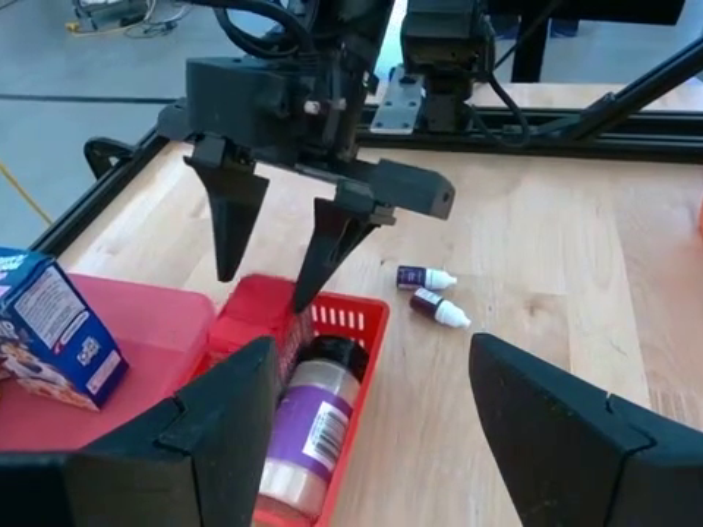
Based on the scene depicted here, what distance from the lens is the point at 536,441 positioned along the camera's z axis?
3.14 inches

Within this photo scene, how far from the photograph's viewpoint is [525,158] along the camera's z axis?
52.8cm

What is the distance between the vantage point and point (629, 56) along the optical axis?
2.255 m

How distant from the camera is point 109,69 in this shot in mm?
3147

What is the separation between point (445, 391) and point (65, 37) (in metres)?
4.623

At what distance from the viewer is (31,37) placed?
3.890 meters

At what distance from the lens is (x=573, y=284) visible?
1.303ft

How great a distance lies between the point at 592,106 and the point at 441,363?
326 millimetres

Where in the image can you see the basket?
(344, 316)

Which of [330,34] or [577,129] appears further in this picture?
[577,129]

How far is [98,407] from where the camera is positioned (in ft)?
1.109

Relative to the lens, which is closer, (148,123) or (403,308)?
(403,308)

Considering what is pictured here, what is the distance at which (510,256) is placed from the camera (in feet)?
1.394

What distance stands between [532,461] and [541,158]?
0.499 m

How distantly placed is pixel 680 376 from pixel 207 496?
364 mm

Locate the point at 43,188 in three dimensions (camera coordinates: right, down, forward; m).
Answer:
(-1.450, -0.355, 2.142)

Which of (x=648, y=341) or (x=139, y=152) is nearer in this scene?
(x=648, y=341)

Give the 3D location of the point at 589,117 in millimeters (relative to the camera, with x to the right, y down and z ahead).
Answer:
(241, -148, 494)
